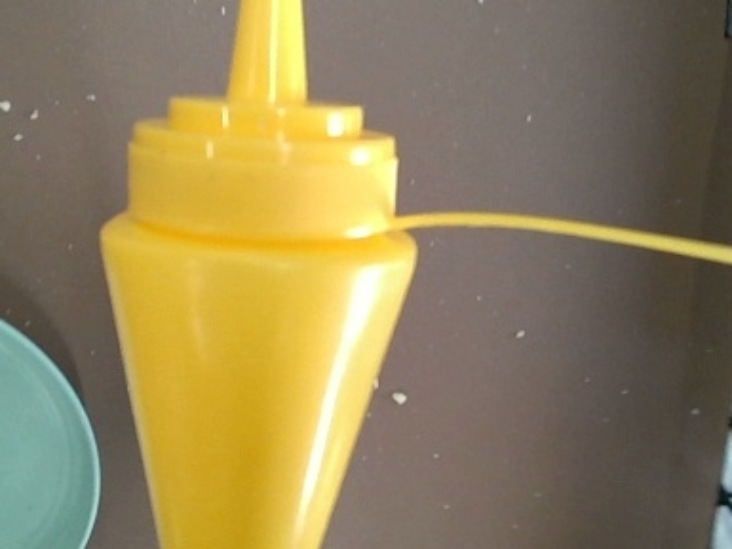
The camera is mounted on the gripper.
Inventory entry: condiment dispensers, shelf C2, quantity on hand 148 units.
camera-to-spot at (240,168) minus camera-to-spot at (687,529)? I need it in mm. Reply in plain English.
Roughly -424 millimeters.

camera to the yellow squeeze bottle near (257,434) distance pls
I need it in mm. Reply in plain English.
Its depth is about 83 millimeters.

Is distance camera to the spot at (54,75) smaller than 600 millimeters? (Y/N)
Y

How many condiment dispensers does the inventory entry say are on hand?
The entry lists 148 units on hand.

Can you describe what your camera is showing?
A yellow squeeze bottle with a pointed nozzle and a thin strap at its neck is seen against a brown surface dotted with pale specks, with part of a round teal item at the left edge.

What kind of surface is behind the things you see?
A plain brown surface with pale specks

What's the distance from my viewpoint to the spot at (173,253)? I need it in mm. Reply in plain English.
Depth: 77 millimeters.

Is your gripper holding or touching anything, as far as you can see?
No gripper contact is visible

